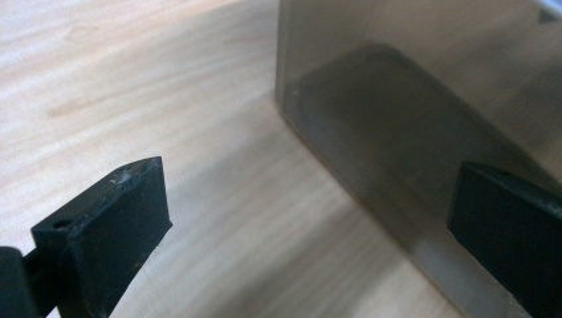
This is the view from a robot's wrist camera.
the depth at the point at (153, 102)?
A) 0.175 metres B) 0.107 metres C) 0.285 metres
A) 0.175 metres
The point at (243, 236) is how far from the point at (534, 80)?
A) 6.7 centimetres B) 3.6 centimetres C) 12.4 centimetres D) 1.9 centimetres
C) 12.4 centimetres
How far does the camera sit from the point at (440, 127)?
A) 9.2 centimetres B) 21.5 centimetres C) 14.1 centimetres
A) 9.2 centimetres
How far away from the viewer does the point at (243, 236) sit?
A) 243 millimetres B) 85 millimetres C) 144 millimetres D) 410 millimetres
C) 144 millimetres
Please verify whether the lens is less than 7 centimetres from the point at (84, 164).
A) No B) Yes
A) No
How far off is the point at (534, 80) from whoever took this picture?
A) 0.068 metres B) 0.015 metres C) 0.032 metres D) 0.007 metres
A) 0.068 metres
